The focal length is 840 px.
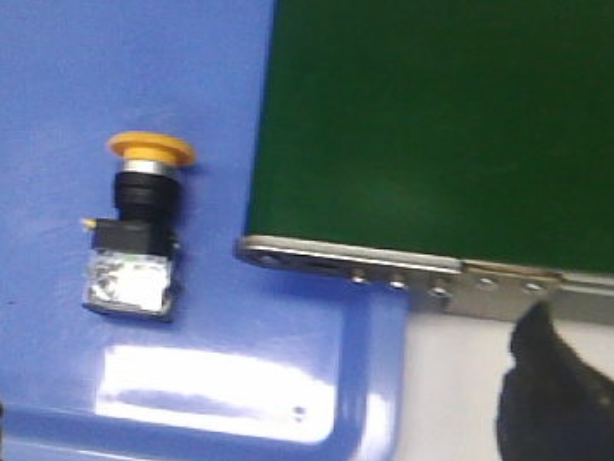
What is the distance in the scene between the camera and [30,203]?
0.382 meters

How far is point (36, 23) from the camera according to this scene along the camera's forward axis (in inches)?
16.20

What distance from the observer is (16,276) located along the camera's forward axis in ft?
1.219

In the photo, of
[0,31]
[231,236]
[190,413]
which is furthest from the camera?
[0,31]

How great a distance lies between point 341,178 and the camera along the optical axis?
311 millimetres

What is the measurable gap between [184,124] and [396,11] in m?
0.115

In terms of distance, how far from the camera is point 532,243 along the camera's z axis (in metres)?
0.301

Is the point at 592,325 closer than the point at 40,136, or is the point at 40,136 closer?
the point at 592,325

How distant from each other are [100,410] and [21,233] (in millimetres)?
90

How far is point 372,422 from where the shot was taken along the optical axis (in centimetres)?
32.0

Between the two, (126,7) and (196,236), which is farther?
(126,7)

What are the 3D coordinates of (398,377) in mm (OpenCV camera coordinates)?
(34, 56, 325)

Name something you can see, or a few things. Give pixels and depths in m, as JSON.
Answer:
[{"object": "green belt", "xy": [521, 81], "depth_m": 0.321}, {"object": "button", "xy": [138, 224], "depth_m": 0.344}]

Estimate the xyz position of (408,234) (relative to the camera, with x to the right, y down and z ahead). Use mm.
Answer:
(36, 1, 303)

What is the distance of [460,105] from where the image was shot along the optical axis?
319 millimetres

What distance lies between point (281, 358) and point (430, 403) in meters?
0.063

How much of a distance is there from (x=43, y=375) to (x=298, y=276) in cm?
11.8

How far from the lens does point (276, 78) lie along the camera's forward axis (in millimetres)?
326
